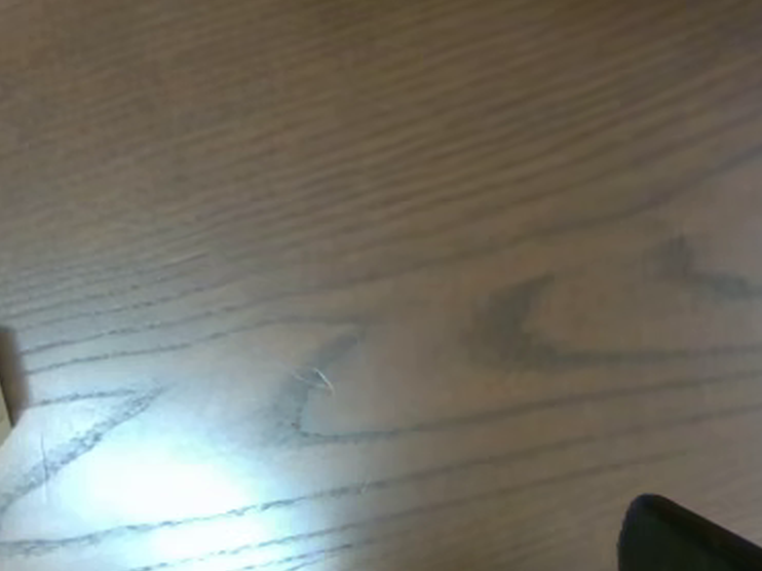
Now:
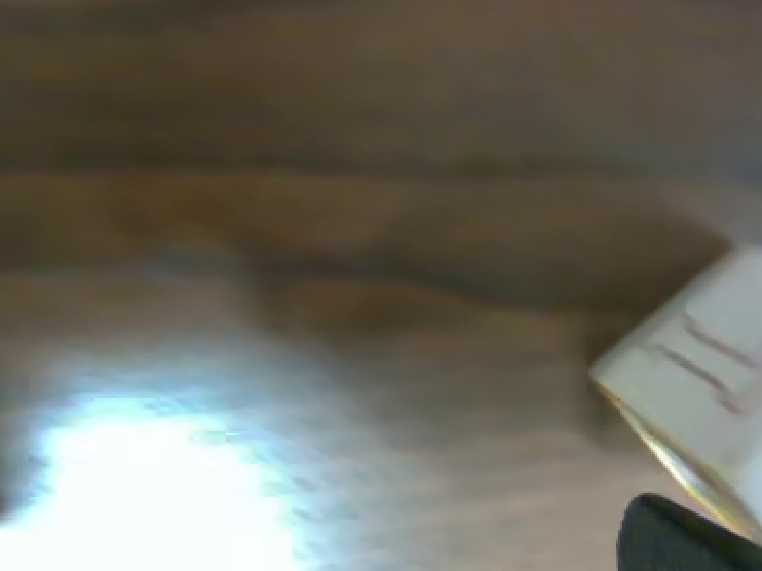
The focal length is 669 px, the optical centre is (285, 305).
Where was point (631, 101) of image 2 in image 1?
out of view
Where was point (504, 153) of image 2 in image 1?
out of view
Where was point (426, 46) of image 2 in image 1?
out of view
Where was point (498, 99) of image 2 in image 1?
out of view
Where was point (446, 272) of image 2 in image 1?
out of view
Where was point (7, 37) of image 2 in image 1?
out of view
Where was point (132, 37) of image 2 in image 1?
out of view
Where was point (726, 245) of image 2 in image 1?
out of view
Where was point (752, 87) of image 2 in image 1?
out of view
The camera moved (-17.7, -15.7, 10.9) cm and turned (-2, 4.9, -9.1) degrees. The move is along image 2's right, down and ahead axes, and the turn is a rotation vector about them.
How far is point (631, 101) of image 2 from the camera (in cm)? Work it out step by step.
Match in image 1: out of view, so can't triangulate
Depth by eye ≈ 9.5 cm
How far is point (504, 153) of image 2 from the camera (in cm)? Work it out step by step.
Match in image 1: out of view, so can't triangulate
Depth by eye ≈ 9.5 cm
